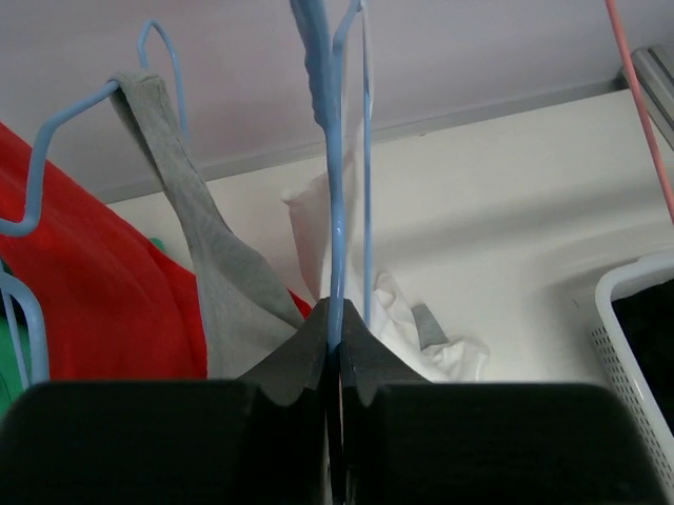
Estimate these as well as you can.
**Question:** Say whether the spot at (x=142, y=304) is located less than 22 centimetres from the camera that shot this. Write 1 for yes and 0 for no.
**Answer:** 0

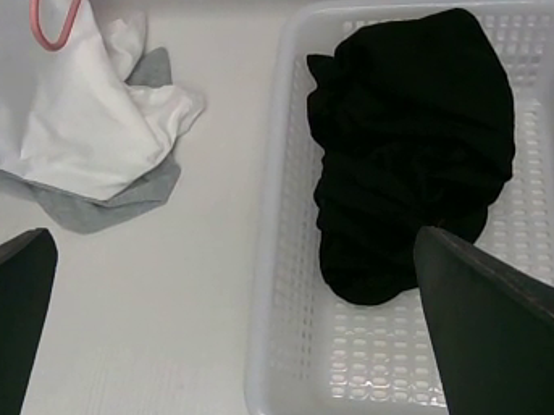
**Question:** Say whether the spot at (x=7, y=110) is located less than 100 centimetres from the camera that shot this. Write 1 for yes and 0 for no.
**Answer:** 1

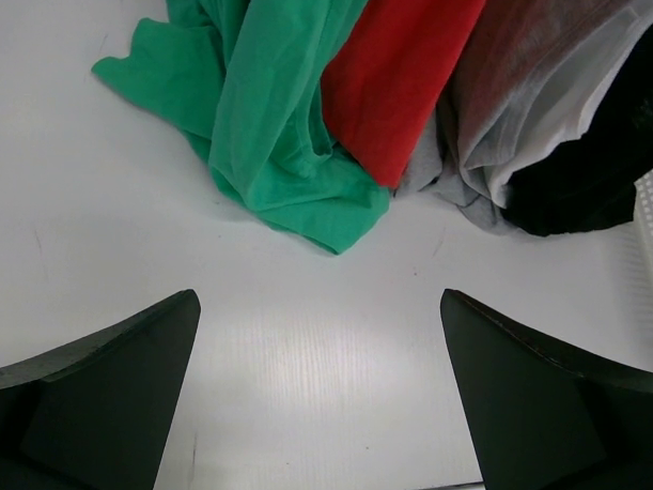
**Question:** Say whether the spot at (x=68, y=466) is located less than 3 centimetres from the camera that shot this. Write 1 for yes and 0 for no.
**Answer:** 0

